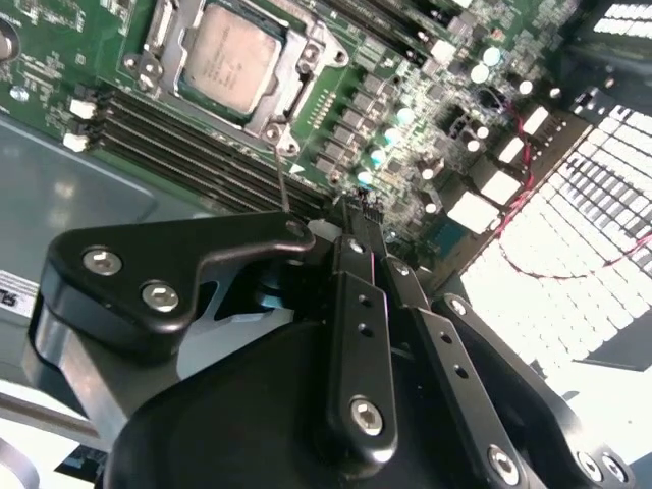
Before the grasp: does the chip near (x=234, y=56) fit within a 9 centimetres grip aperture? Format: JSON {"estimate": true}
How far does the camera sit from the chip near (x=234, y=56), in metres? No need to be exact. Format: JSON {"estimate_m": 0.20}
